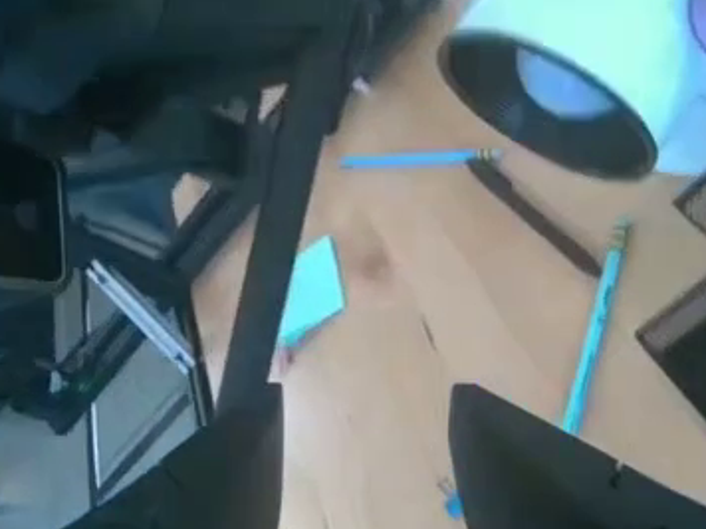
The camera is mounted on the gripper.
1. Is the pen at (x=409, y=159) to the gripper's left or to its right?
Right
2. Is the light pencil at (x=593, y=331) to the gripper's left or to its right?
Right
3. Along the approach direction, how far must the gripper still advance to reach the pen at (x=409, y=159) (cm)?
About 43.8cm
